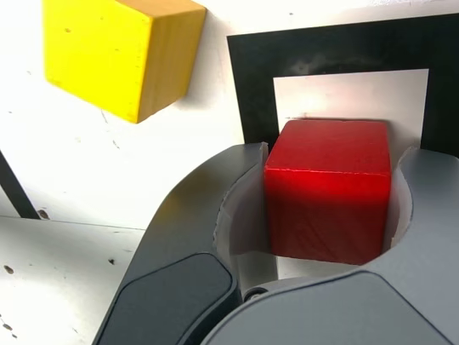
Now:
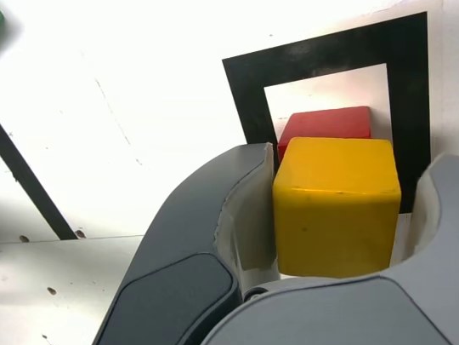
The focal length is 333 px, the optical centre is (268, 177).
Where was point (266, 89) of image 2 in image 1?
[276, 80]
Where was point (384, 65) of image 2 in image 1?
[426, 70]
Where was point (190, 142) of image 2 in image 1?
[177, 131]
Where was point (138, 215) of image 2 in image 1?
[110, 203]
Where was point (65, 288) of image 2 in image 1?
[24, 269]
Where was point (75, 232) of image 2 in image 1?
[37, 211]
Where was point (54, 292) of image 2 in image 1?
[12, 271]
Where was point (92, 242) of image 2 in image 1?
[55, 225]
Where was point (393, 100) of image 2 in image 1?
[428, 116]
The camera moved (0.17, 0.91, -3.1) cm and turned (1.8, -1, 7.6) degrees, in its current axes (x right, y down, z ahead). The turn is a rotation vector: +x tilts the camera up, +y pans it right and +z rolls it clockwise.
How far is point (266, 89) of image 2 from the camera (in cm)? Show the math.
Match in image 1: (276, 80)
Lens distortion: small
Corrected for the turn = (276, 80) rotated by (-1.8, 1, -7.6) degrees = (270, 91)
Parallax in x = 270 − 266 = 4 px, too small to triangulate
Depth by eye ≈ 17.5 cm
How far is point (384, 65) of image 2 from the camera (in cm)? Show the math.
Match in image 1: (426, 70)
Lens distortion: small
Corrected for the turn = (426, 70) rotated by (-1.8, 1, -7.6) degrees = (417, 60)
Parallax in x = 417 − 384 = 33 px
Pixels from centre = 417 − 268 = 149 px
Depth = (focal length × move right − pixels from centre × move ahead) / parallax = (333 × 0.17 − 149 × (-3.1)) / 33 = (56.61 − (-461.9)) / 33 = 518.51 / 33 = 15.7 cm
